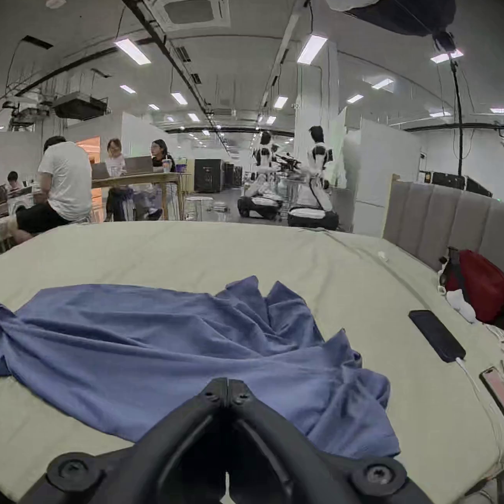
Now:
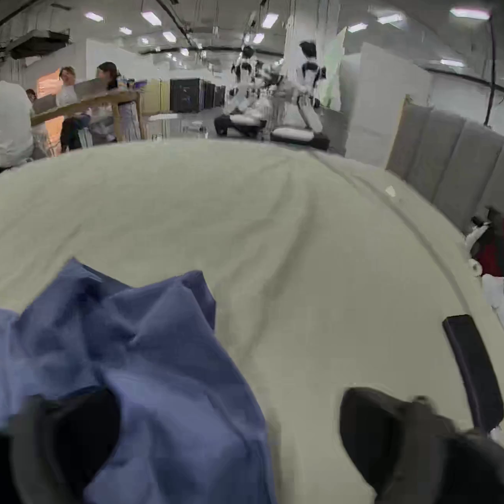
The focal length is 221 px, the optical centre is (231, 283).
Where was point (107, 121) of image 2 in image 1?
[150, 196]
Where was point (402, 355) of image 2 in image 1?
[383, 323]
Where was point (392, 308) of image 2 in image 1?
[376, 307]
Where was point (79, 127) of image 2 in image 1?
[123, 198]
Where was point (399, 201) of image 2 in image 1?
[387, 261]
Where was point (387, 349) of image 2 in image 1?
[375, 320]
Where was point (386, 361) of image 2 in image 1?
[375, 324]
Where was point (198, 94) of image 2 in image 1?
[219, 175]
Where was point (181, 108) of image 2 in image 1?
[204, 188]
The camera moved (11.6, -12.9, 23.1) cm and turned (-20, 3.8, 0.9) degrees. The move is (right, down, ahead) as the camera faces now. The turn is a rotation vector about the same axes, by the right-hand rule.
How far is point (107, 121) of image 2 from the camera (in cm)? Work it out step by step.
Match in image 1: (150, 196)
Lens distortion: too large to triangulate
Depth by eye ≈ 167.9 cm
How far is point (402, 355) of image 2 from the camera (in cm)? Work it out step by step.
Match in image 1: (383, 323)
Lens distortion: too large to triangulate
Depth by eye ≈ 16.3 cm
